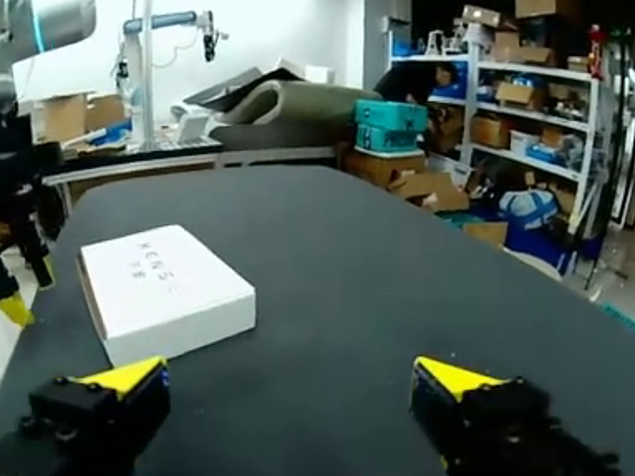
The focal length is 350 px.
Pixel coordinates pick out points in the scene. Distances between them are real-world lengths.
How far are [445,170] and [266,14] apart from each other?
2.327m

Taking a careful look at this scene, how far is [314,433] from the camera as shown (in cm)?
22.5

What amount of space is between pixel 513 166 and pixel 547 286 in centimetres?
259.7

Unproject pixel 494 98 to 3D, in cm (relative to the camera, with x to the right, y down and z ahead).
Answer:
(149.2, -112.9, 244.9)

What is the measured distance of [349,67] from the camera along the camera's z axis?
139.71 inches

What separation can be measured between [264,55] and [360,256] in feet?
10.795

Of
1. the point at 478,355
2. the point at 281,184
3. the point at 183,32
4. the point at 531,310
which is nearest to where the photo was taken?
the point at 478,355

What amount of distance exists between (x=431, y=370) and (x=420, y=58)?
3.441 meters

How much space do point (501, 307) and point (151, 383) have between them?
1.351ft

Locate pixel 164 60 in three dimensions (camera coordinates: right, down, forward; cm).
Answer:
(-137.1, -163.4, 266.8)

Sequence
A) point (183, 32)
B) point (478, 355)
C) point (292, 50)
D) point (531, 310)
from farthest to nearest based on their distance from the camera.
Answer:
point (292, 50) → point (183, 32) → point (531, 310) → point (478, 355)

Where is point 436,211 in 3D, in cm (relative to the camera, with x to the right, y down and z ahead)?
(72.4, -15.6, 201.8)

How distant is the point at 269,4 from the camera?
2954mm

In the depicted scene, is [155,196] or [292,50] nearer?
[155,196]

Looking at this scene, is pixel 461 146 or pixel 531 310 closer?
pixel 531 310

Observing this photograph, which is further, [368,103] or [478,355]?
[368,103]

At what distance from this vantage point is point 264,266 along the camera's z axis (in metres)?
0.457

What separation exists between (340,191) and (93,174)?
1122 millimetres

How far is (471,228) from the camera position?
5.953 feet

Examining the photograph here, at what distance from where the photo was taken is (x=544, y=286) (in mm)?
438

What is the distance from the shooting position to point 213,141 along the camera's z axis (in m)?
1.622

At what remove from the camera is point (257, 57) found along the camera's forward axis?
3.124m

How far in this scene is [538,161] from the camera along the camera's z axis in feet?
7.229
